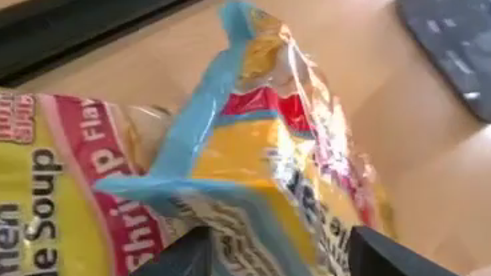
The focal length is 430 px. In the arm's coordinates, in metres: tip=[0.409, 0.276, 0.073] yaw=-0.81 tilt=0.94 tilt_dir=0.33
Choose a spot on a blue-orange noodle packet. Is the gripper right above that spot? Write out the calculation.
Blue-orange noodle packet: pixel (268, 176)
Going straight down, the gripper lands at: (278, 242)
Gap right in the image ≈ -0.011 m
Gap up in the image ≈ 0.012 m
Image right, in the arm's axes = (cos(yaw), sin(yaw)) = (cos(-0.81), sin(-0.81)) = (0.689, -0.724)
Image up, in the arm's axes = (-sin(yaw), cos(yaw)) = (0.724, 0.689)
Move = gap right × image right + gap up × image up = -0.011 × (0.689, -0.724) + 0.012 × (0.724, 0.689) = (0.001, 0.016) m
Goal = tip + move = (0.409, 0.276) + (0.001, 0.016) = (0.410, 0.292) m
Distance to move = √(0.001² + 0.016²) = 0.016 m
Lined up (within 0.02 m)? 0.016 < 0.02, so yes
